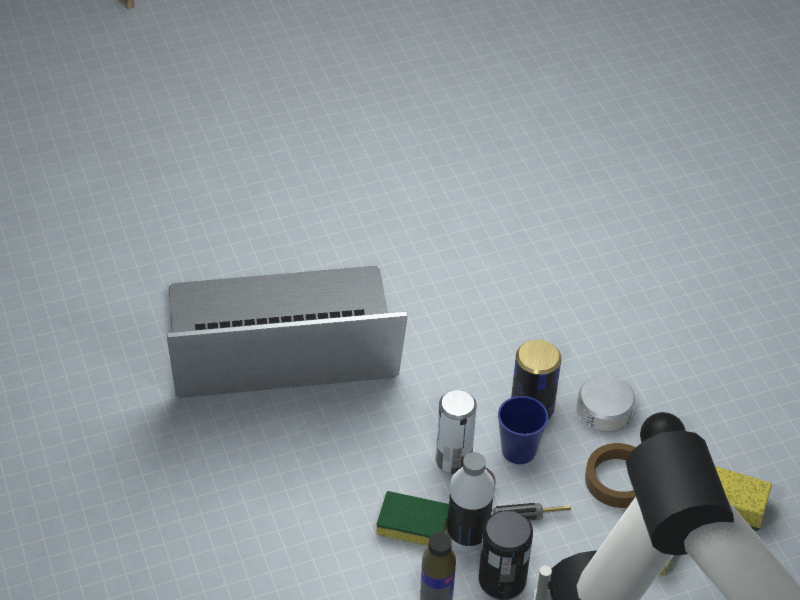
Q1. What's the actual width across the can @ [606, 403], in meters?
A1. 0.08 metres.

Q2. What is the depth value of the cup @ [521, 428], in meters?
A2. 2.46 metres.

